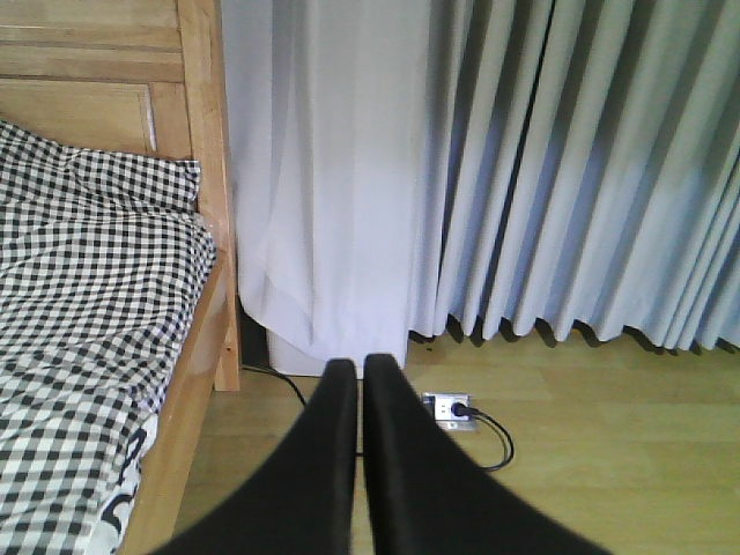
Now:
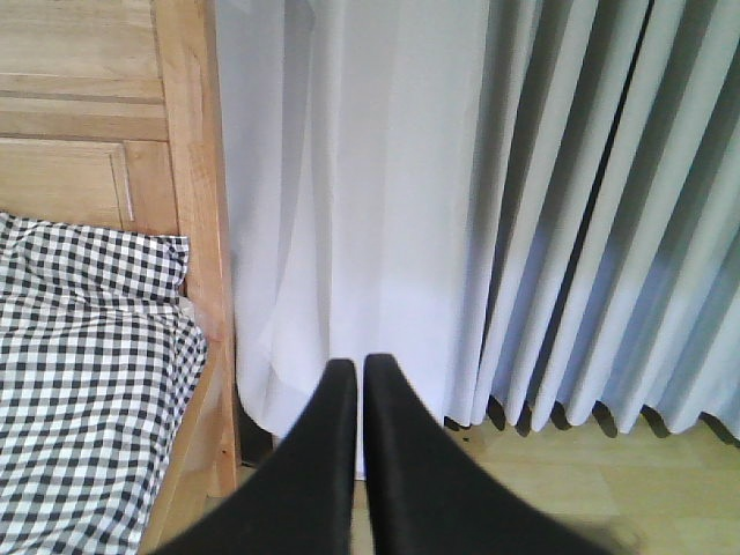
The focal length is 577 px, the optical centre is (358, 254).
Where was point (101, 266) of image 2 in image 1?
[132, 182]
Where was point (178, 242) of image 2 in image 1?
[192, 165]
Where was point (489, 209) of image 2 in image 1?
[441, 146]
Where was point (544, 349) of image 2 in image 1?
[492, 270]
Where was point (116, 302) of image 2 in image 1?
[145, 209]
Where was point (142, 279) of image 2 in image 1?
[165, 193]
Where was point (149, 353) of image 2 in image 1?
[176, 238]
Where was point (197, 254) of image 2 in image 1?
[206, 176]
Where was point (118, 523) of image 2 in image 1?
[165, 335]
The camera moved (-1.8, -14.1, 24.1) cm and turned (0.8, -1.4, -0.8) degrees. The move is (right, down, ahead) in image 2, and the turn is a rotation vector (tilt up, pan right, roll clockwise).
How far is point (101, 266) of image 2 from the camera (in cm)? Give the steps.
Match in image 1: (132, 182)
Lens distortion: small
With the camera's turn undone = (132, 182) rotated by (-0.8, 1.4, 0.8) degrees = (149, 188)
Disparity in y = 188 - 266 = -78 px
Pixels from centre = 188 - 254 = -66 px
Depth = (focal length * move down - pixels from centre * move ahead) / disparity = (577 * (-14.1) - (-66) * 24.1) / (-78) = (-8135.7 - (-1590.6)) / (-78) = -6545.1 / (-78) = 83.9 cm
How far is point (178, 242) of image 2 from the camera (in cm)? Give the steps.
Match in image 1: (192, 165)
Lens distortion: small
With the camera's turn undone = (192, 165) rotated by (-0.8, 1.4, 0.8) degrees = (209, 172)
Disparity in y = 172 - 242 = -70 px
Pixels from centre = 172 - 254 = -82 px
Depth = (focal length * move down - pixels from centre * move ahead) / disparity = (577 * (-14.1) - (-82) * 24.1) / (-70) = (-8135.7 - (-1976.2)) / (-70) = -6159.5 / (-70) = 88.0 cm
